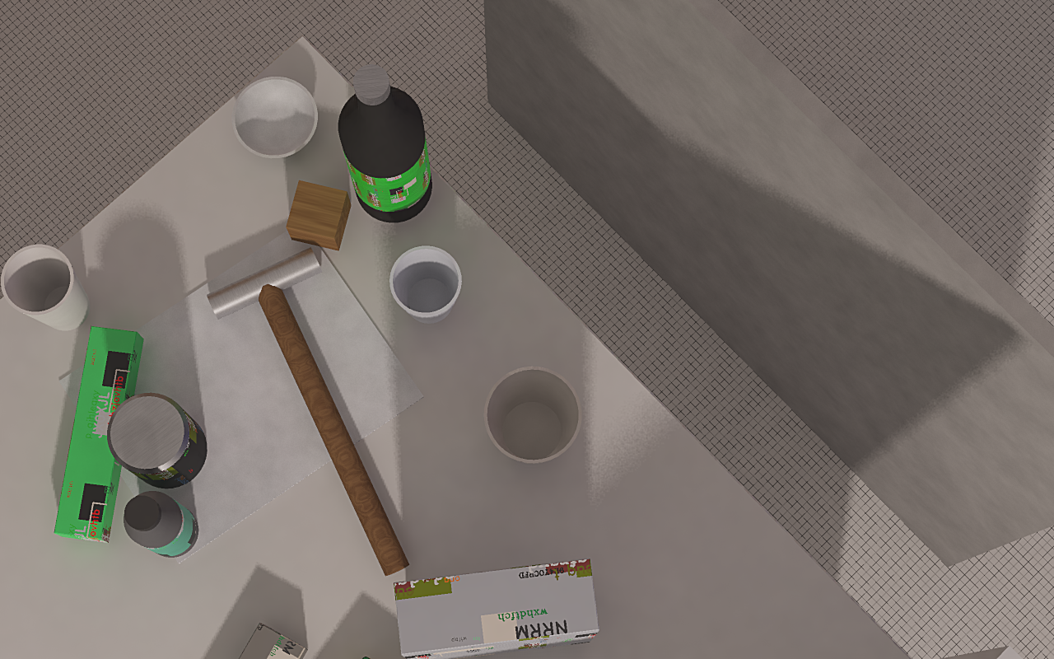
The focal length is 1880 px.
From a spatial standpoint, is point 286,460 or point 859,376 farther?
point 859,376

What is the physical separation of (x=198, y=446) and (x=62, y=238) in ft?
3.09

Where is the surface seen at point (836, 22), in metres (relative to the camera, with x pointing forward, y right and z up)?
(2.659, 0.438, 0.435)

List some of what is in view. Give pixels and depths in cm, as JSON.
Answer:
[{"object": "block", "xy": [319, 215], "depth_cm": 179.2}, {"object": "cup", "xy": [44, 287], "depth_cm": 180.5}]

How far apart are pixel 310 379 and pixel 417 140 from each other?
0.27m

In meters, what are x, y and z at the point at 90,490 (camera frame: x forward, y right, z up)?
(1.747, -0.407, -0.150)

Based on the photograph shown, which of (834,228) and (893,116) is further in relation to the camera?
(893,116)

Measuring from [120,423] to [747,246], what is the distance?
793 mm

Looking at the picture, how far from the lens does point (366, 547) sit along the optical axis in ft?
5.82

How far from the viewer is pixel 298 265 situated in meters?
1.80

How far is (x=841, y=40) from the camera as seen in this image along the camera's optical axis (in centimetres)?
265.4

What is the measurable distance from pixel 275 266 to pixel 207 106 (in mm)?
883

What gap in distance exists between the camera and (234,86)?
263.3 cm

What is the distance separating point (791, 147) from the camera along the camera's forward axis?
5.888 ft

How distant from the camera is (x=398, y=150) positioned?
165.0 cm

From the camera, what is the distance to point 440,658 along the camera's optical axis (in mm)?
1706

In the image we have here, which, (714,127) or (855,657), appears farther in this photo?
(714,127)

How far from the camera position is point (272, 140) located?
1856 mm
